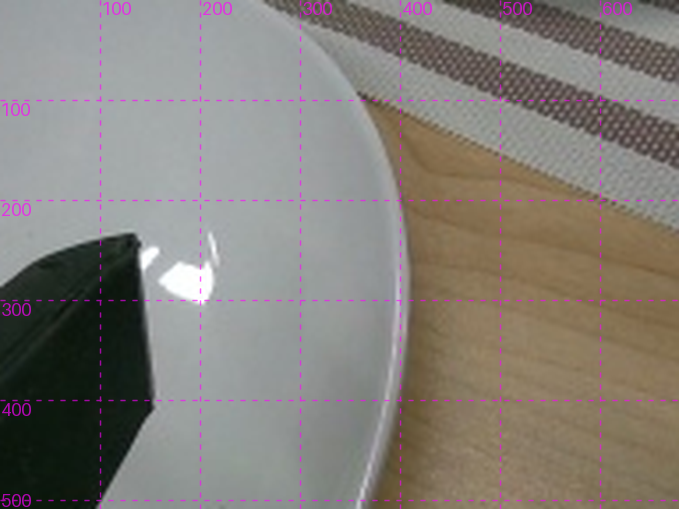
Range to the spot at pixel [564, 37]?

181 millimetres

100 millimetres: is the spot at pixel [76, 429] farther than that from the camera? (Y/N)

N

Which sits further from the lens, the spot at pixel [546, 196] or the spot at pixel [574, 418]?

the spot at pixel [546, 196]

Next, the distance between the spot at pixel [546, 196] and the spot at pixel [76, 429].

110 millimetres

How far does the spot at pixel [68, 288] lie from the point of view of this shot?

79 millimetres

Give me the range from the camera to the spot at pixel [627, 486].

124 millimetres

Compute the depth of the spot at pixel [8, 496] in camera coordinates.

67 millimetres

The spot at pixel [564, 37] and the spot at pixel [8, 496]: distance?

159 millimetres

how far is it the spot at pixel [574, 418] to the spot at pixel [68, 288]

89 millimetres

